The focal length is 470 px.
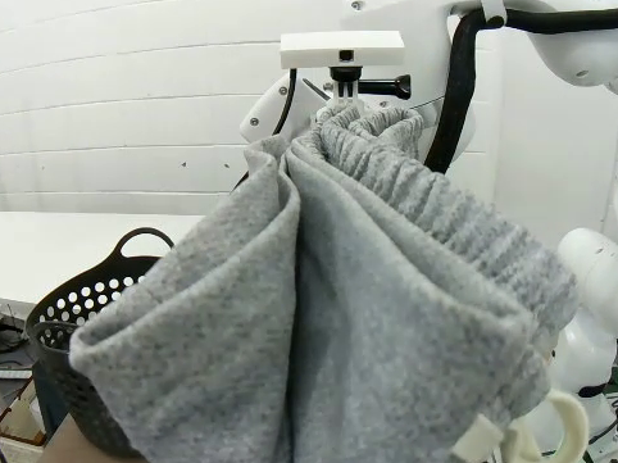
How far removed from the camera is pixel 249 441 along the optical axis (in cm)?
9.2

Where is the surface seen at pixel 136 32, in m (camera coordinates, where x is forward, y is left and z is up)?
(1.577, 0.646, 0.767)

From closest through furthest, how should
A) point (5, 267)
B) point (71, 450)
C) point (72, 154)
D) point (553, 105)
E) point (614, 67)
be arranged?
point (614, 67) → point (71, 450) → point (5, 267) → point (553, 105) → point (72, 154)

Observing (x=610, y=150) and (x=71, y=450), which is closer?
(x=71, y=450)

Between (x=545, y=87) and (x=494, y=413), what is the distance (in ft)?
5.715

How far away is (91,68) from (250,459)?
187.9cm

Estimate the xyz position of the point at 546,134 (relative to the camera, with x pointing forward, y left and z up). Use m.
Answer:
(1.560, -0.893, 0.368)

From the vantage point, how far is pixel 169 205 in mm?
1778

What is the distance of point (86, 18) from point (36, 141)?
570 mm

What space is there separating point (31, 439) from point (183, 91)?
4.710 feet

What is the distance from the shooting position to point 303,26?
5.175ft

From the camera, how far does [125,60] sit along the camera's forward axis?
161.2cm

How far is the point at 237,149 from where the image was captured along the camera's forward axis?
1.708 m

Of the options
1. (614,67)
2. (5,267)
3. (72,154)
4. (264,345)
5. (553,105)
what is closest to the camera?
(264,345)

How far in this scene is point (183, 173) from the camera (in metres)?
1.742

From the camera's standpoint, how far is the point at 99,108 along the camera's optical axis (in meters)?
1.671

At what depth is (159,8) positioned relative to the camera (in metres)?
1.548

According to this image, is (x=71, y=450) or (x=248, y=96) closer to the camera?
(x=71, y=450)

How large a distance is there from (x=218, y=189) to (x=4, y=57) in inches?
44.55

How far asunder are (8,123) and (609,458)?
7.594ft

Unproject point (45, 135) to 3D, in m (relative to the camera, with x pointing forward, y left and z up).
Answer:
(1.710, 1.103, 0.417)

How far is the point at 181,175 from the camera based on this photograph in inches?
68.57

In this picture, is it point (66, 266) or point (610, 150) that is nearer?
point (66, 266)
